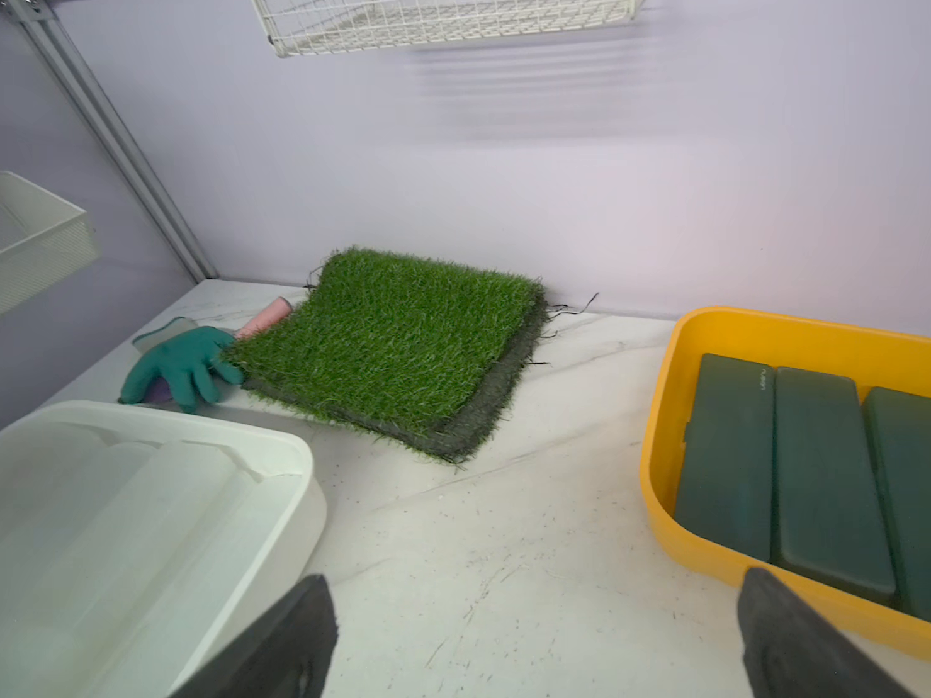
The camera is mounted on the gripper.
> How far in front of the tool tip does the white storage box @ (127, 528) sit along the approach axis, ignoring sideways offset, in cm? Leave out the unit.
19.8
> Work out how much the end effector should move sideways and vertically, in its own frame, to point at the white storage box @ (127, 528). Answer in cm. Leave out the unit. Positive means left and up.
(34.9, -20.2)
